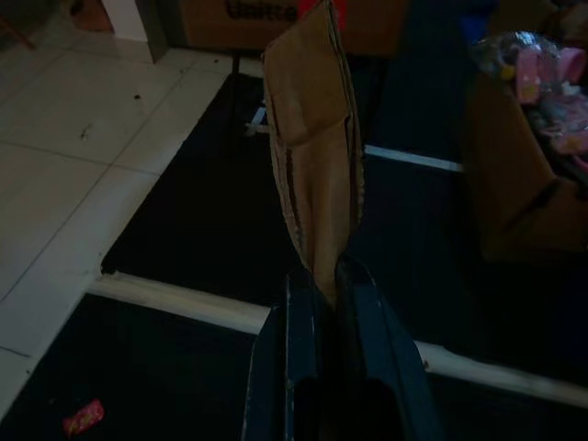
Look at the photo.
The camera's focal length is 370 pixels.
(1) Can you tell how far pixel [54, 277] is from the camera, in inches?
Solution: 35.8 inches
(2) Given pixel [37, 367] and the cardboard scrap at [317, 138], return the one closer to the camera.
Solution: the cardboard scrap at [317, 138]
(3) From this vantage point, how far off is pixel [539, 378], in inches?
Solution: 30.2 inches
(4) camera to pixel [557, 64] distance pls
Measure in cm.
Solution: 81.4 centimetres
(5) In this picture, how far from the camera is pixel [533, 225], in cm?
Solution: 75.5 centimetres
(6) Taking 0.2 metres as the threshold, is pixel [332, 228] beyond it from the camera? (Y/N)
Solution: N
